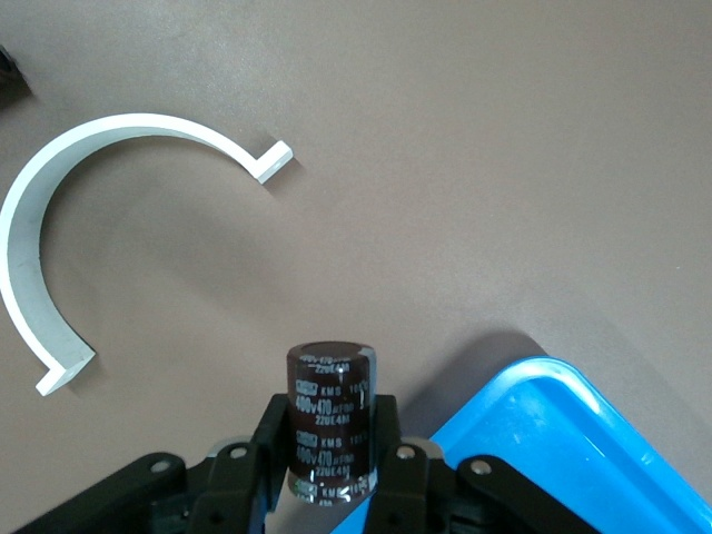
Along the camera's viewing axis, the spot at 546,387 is 28 centimetres out.
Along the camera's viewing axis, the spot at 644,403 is 29 centimetres out.
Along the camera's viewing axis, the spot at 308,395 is 13 centimetres out.
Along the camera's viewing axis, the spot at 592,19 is 25 centimetres out.
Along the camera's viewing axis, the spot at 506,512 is 9 centimetres out.
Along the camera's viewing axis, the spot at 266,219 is 26 centimetres out.
